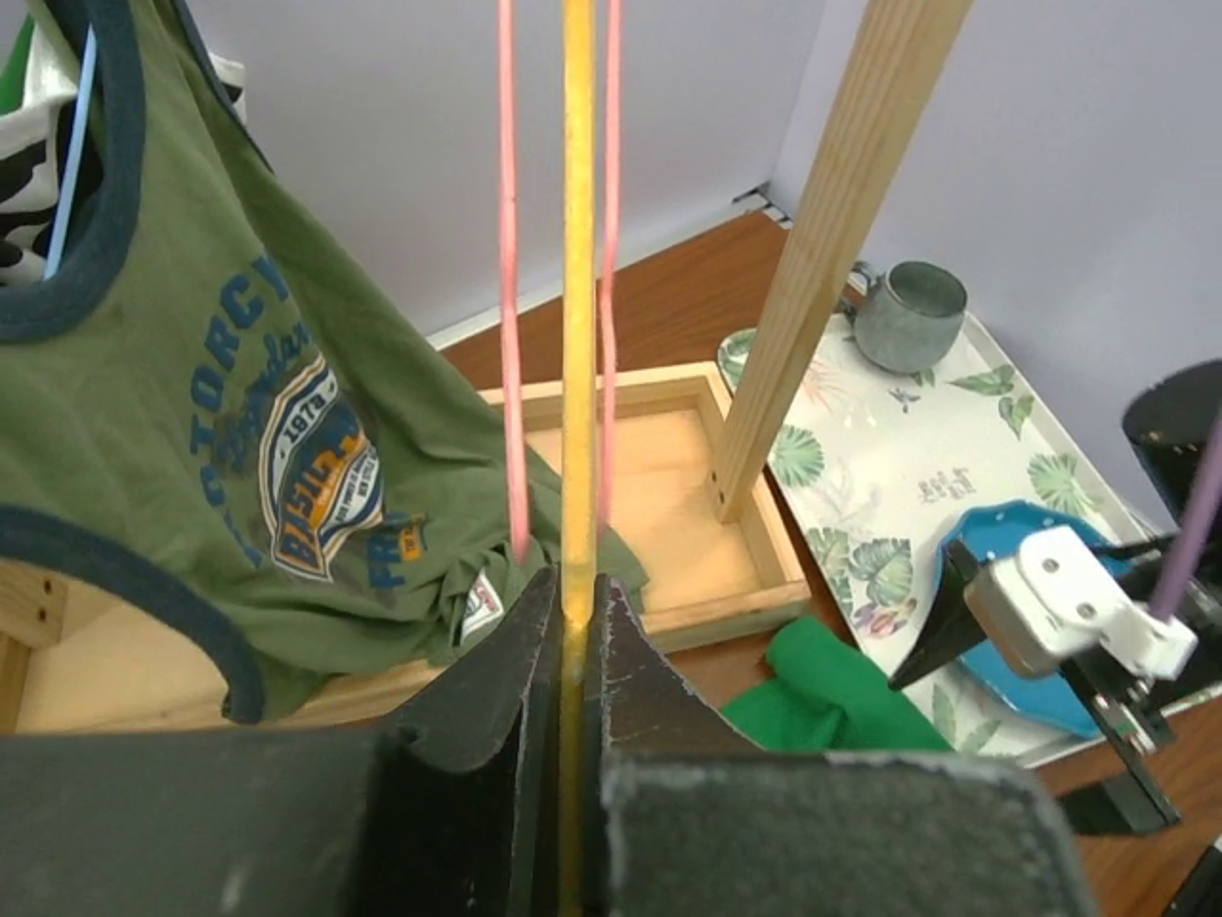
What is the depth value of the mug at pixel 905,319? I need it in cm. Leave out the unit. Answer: 68.7
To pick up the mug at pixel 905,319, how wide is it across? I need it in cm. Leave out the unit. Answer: 10.6
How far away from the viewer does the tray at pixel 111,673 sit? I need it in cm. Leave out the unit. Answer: 51.6
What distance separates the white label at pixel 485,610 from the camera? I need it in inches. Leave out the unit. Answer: 19.2
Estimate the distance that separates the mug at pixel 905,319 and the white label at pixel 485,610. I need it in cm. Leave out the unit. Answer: 46.5
